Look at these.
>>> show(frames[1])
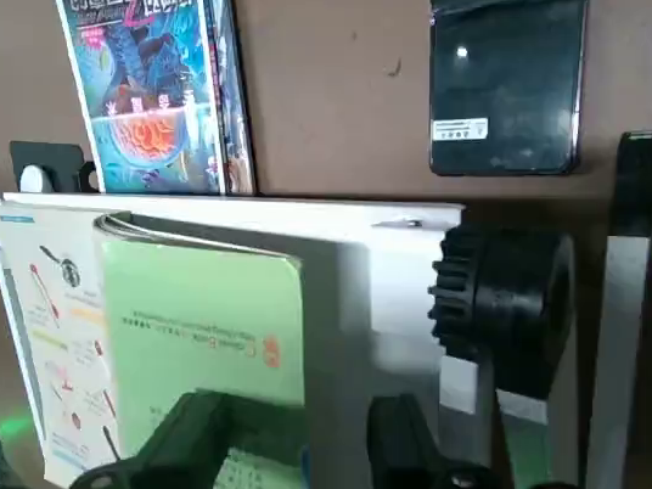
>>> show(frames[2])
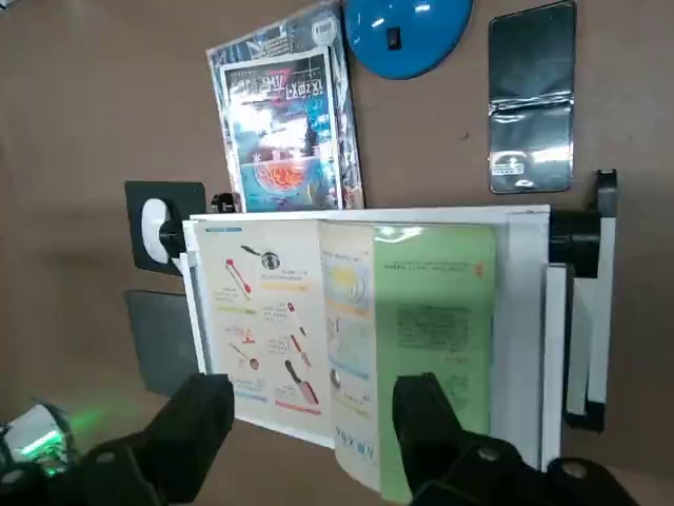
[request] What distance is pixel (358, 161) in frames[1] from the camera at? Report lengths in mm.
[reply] 305 mm.
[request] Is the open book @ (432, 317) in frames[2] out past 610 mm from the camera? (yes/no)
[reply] No.
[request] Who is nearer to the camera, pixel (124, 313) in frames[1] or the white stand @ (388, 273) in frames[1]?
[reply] The white stand @ (388, 273) in frames[1].
